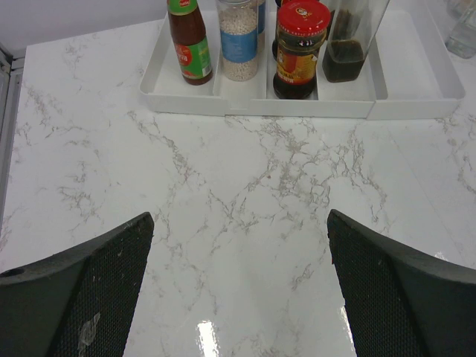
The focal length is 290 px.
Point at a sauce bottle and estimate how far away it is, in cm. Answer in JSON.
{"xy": [187, 26], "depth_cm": 40.6}
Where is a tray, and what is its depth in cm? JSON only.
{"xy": [407, 81], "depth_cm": 48.6}
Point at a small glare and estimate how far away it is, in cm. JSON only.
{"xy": [209, 346], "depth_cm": 33.0}
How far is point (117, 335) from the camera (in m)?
0.11
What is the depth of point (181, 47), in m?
0.44
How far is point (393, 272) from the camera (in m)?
0.08
